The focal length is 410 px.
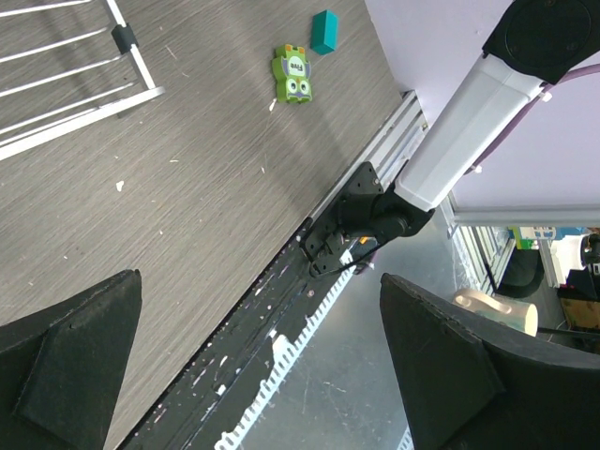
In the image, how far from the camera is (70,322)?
91mm

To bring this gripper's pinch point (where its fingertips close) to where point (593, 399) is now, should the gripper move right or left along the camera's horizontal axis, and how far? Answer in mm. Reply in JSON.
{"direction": "right", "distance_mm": 53}

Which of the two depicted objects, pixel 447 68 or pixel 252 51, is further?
pixel 447 68

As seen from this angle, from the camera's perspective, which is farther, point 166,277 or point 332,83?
point 332,83

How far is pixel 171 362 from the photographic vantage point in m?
0.42

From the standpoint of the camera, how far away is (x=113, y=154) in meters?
0.38

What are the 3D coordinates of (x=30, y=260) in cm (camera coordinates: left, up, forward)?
(22.9, -3.0, 32.3)

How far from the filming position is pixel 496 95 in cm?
36.4

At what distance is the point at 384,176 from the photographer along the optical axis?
70.7 centimetres

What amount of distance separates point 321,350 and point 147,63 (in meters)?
0.44

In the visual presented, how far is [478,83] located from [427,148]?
88 millimetres

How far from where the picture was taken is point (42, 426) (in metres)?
0.08

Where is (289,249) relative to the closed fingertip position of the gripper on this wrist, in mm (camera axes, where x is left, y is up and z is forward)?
(0, -14, 394)

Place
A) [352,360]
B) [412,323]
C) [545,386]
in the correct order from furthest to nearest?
[352,360] > [412,323] > [545,386]

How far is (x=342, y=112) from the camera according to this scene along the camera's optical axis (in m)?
0.63

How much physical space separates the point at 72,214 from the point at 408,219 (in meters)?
0.37

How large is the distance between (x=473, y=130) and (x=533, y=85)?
64 millimetres

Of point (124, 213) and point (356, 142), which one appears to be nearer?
point (124, 213)

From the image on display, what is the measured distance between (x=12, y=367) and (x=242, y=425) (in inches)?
18.56

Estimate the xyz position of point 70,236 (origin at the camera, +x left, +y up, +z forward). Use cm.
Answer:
(20.6, -1.1, 34.7)

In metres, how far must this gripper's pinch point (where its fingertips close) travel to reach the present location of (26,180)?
0.28

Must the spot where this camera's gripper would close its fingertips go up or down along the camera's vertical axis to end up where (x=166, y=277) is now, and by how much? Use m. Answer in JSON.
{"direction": "down", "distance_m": 0.037}

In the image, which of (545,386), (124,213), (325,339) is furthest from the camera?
(325,339)

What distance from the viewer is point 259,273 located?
0.51 meters

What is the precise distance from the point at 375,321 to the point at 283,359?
0.702 ft

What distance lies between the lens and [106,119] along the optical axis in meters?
0.37

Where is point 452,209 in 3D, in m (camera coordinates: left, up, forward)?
(-0.323, 0.033, 0.895)
